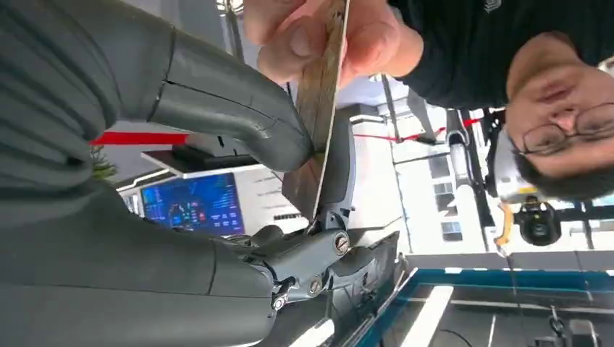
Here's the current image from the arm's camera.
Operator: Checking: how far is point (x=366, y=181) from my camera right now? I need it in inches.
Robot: 205.6
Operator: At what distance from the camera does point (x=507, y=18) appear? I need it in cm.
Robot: 66.9
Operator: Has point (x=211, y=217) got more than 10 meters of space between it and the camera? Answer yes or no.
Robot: no
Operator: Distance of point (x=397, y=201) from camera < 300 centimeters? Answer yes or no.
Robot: no
